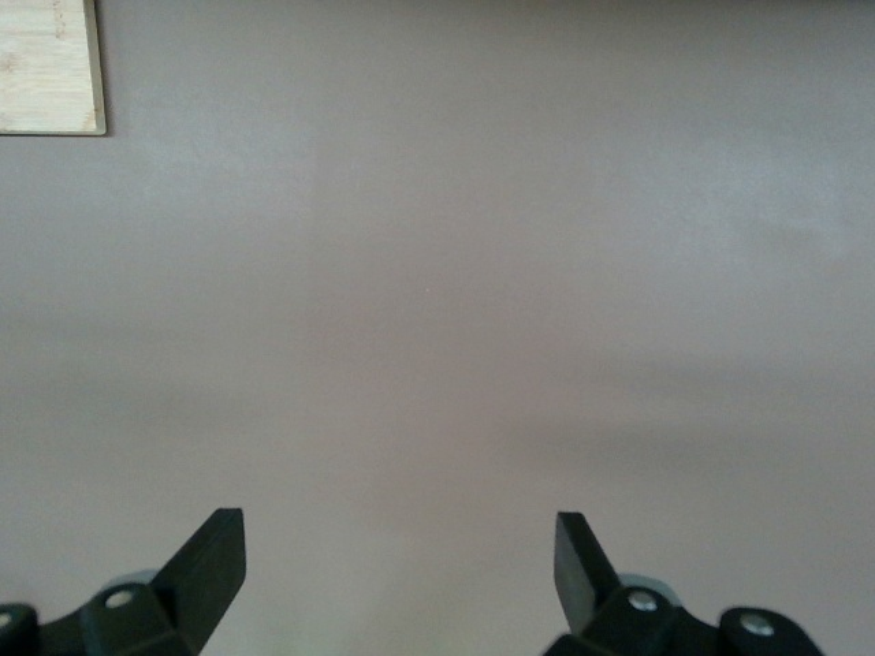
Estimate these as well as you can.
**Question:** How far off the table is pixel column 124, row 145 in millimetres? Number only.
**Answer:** 0

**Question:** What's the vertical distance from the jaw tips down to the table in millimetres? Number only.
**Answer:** 426

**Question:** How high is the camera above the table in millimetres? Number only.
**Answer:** 575

